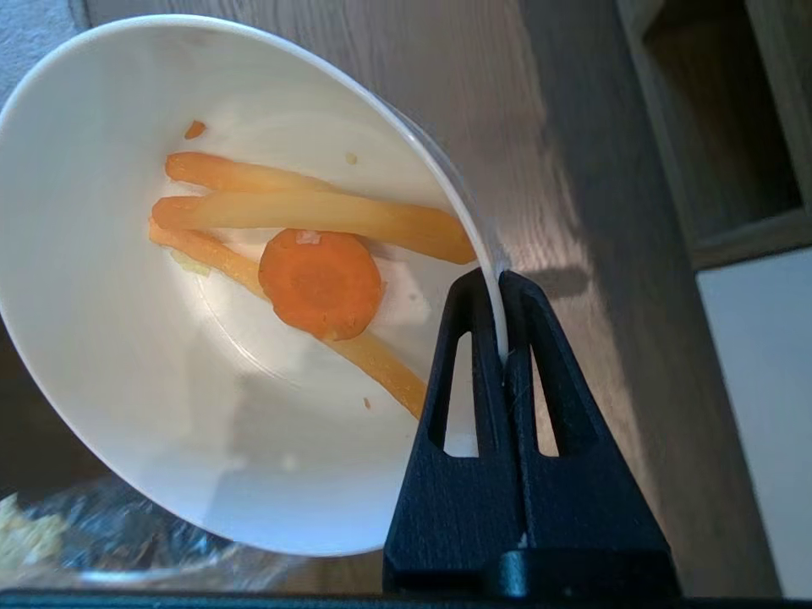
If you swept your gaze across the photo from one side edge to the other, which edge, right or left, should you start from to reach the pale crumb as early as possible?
left

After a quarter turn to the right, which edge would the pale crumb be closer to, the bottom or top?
top

